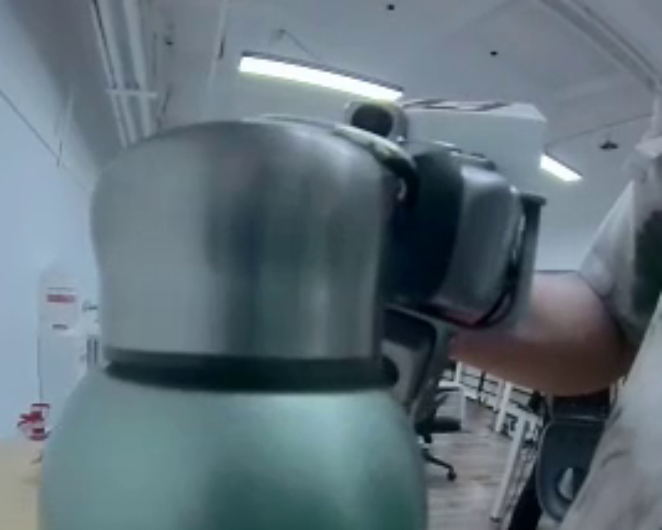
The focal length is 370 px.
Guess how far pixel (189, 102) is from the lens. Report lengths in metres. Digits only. 5.60
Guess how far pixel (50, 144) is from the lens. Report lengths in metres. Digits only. 2.57
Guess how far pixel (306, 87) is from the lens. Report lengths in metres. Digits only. 5.18
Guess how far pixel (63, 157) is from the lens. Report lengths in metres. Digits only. 2.88
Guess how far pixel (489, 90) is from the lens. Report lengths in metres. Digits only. 4.83
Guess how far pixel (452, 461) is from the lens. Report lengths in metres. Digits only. 3.52
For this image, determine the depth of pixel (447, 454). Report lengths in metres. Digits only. 3.71
